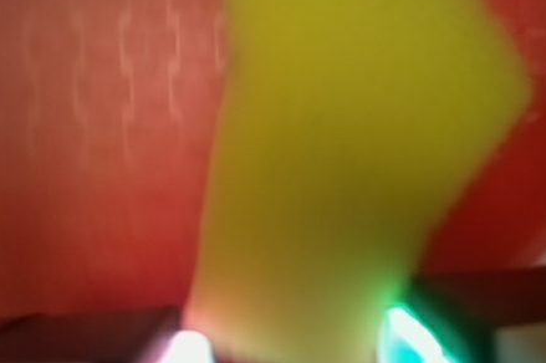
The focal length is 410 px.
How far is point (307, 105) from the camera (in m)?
0.074
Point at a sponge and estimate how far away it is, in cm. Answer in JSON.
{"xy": [377, 80], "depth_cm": 7.4}
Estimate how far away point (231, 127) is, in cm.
7.7
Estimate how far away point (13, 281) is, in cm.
7.6
